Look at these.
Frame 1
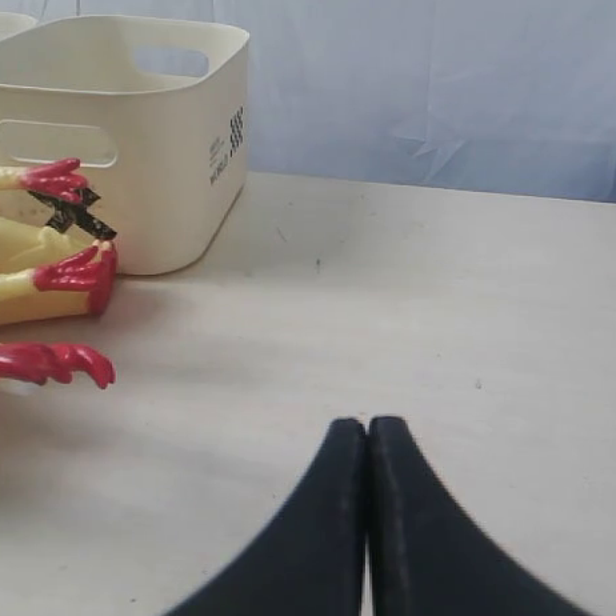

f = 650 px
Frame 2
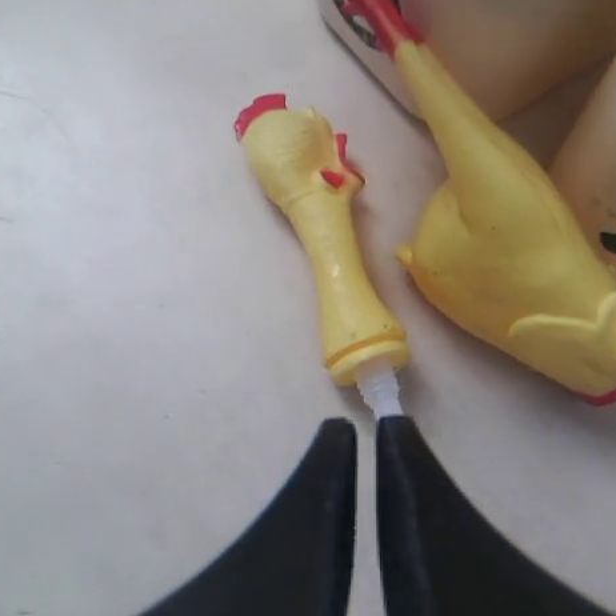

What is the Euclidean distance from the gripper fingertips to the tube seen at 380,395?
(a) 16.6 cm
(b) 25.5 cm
a
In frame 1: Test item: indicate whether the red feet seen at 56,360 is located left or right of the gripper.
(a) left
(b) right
a
